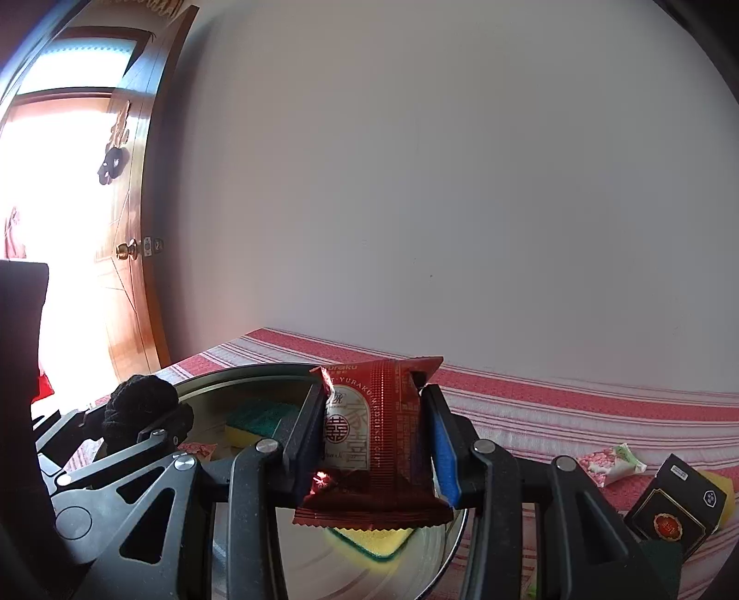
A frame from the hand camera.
In camera coordinates, point (504, 391) has a depth of 346 millimeters.
Point (383, 113) appears at a camera distance of 378 millimeters.
Point (380, 405) sits 96 millimeters from the camera.
The estimated distance from point (362, 340) to point (383, 113) is 396 millimeters.
